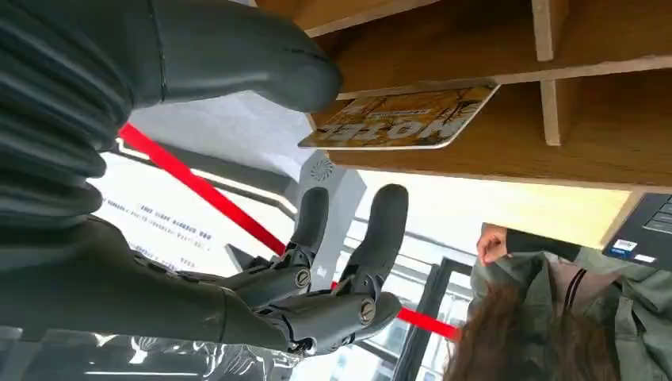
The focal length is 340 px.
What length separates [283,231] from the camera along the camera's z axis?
2.82m

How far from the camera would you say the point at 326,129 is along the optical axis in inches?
4.51

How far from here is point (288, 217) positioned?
9.366ft

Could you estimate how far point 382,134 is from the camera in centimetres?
9.5

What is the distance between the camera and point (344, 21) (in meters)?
0.11

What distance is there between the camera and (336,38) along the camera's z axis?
0.500ft
